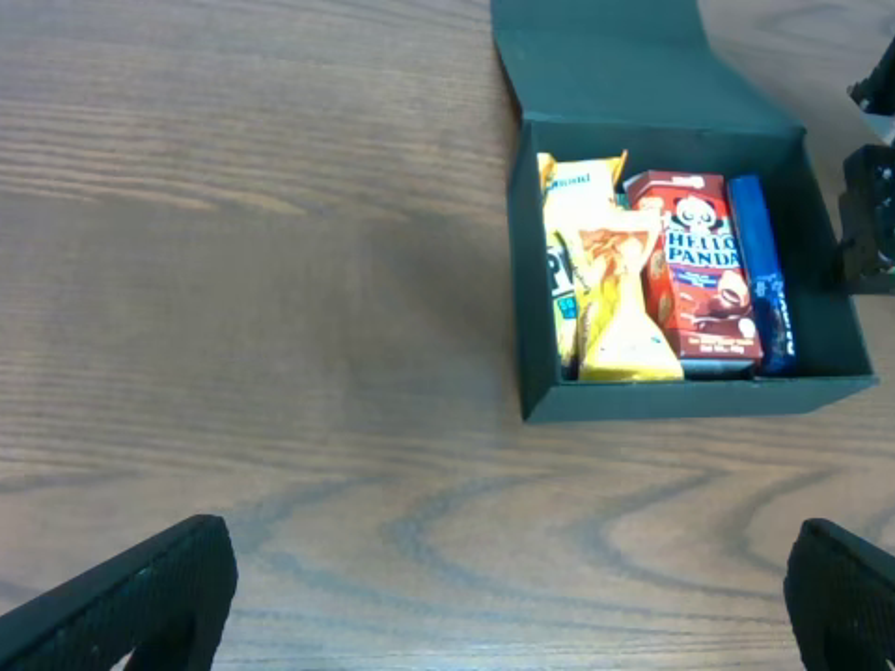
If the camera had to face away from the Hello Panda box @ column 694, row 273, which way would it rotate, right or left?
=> Left.
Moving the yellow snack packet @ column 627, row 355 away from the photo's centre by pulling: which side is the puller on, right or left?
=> Right.
